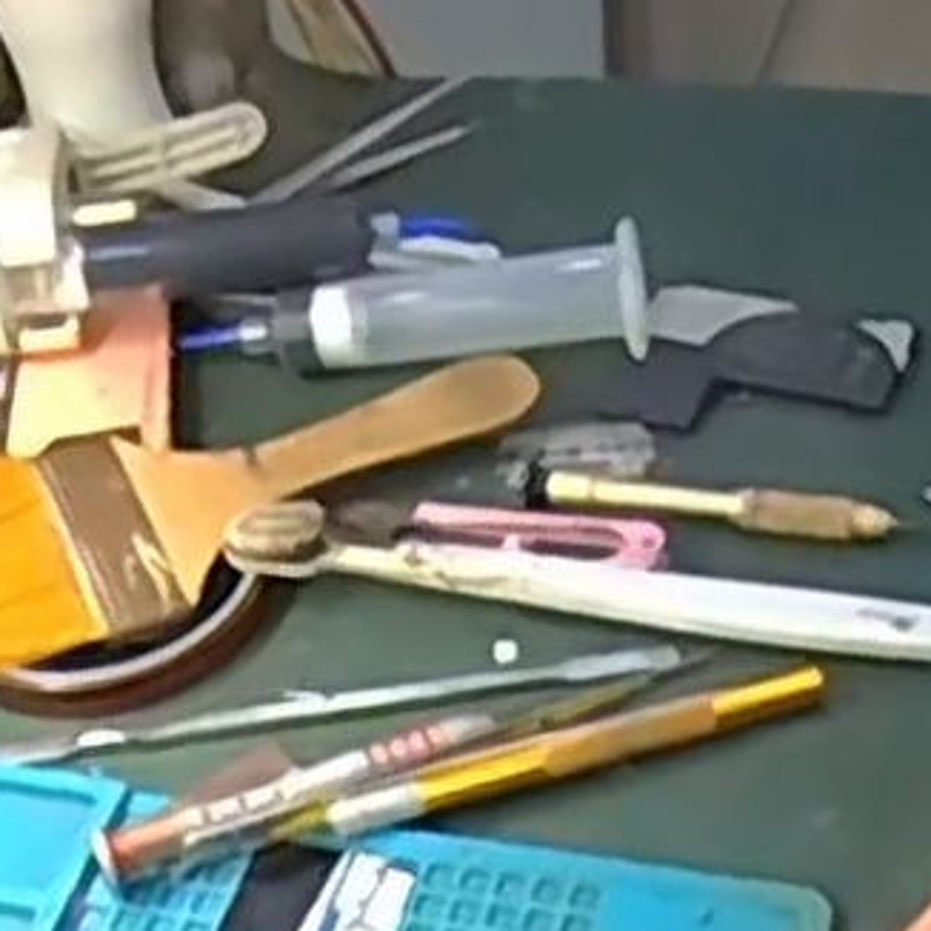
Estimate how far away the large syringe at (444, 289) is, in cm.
58.6
